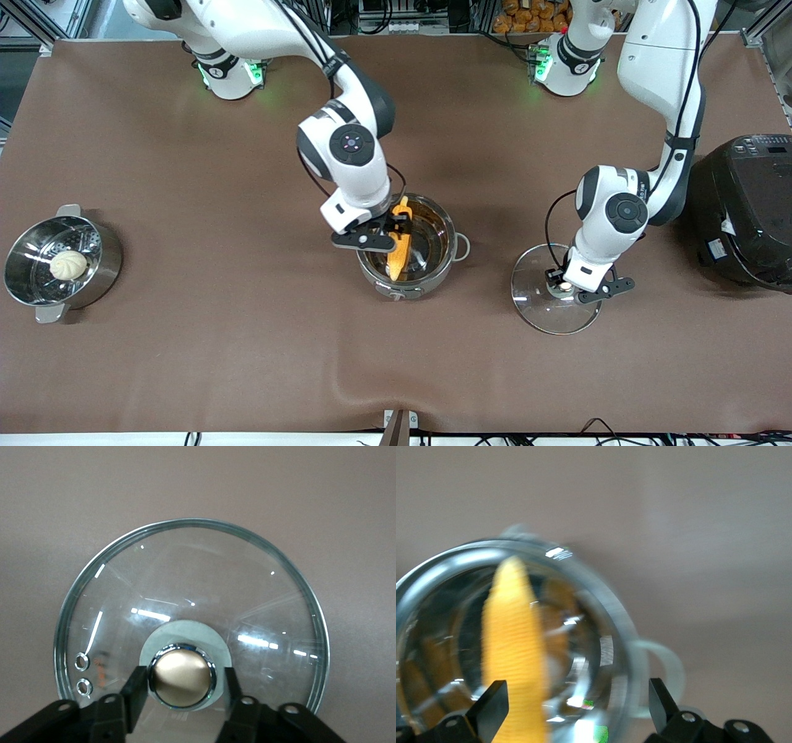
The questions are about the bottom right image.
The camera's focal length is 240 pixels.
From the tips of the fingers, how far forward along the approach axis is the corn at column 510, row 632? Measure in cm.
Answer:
~3.5 cm
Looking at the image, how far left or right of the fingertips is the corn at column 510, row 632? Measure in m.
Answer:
0.058 m left
